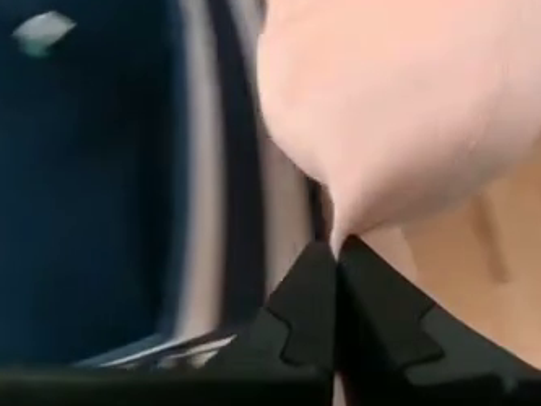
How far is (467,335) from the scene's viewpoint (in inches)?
2.62

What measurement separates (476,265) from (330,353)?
1.344 feet

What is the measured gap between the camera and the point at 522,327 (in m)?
0.407

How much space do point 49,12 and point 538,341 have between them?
0.538m

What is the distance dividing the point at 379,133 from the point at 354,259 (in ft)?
0.095

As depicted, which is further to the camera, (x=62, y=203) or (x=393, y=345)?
(x=62, y=203)

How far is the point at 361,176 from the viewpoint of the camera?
4.22 inches

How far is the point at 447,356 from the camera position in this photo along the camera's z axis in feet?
0.200

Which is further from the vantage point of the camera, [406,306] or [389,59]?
[389,59]

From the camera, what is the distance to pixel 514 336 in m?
0.410

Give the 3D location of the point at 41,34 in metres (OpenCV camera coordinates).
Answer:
(-0.241, -0.178, 0.552)

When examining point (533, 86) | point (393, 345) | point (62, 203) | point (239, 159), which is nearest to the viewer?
point (393, 345)

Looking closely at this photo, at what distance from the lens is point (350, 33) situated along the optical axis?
0.110 metres

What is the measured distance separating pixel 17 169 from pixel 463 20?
0.512 metres

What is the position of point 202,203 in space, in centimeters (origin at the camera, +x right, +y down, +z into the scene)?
(-3.9, 0.0, 30.6)

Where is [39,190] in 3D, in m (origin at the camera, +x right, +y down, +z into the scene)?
(-0.233, -0.013, 0.538)

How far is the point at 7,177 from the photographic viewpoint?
1.700ft

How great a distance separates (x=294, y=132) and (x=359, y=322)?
4.7cm

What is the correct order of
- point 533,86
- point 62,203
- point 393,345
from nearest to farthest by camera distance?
point 393,345 < point 533,86 < point 62,203

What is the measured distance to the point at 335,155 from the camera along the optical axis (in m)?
0.110

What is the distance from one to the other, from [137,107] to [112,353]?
0.391 meters

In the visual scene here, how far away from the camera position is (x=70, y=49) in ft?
1.889

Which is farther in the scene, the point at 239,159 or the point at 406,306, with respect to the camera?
the point at 239,159
